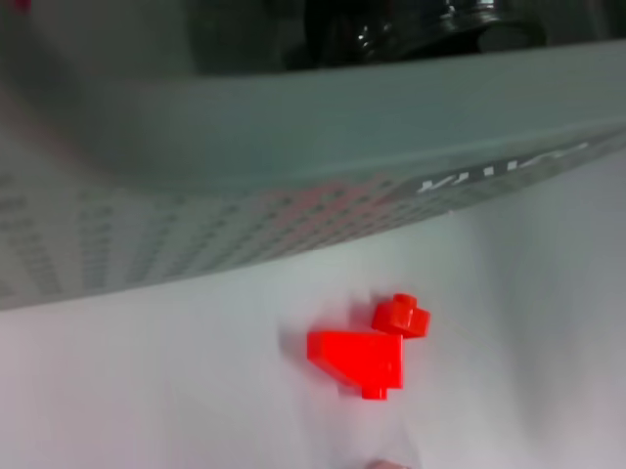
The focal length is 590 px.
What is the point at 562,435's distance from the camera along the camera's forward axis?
0.240 m

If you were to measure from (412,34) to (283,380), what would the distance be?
0.121 metres

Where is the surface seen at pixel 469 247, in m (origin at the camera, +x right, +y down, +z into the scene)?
(0.067, 0.004, 0.243)

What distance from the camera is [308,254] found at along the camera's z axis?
220 millimetres

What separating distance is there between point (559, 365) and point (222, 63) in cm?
18.0

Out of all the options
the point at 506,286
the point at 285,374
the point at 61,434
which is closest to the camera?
the point at 61,434

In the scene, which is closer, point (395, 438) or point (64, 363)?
point (64, 363)

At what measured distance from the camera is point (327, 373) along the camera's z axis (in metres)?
0.214

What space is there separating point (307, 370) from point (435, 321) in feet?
0.183

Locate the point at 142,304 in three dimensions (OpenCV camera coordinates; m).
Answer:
(-0.054, 0.022, 0.198)

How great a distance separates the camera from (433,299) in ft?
0.766

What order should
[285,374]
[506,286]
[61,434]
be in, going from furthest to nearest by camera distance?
[506,286]
[285,374]
[61,434]

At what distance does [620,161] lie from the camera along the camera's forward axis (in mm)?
278

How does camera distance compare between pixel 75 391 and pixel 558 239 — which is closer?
pixel 75 391

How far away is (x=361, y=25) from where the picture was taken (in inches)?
7.10

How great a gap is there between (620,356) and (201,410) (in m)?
0.179

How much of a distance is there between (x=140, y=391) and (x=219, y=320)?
0.034 meters

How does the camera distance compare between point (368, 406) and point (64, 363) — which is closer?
point (64, 363)

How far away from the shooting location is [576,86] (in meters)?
0.068

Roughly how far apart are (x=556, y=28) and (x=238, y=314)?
0.197 meters

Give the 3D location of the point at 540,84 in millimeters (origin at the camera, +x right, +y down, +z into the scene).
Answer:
(26, -17, 67)

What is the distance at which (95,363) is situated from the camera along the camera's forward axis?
0.190 metres

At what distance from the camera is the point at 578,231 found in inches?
10.34
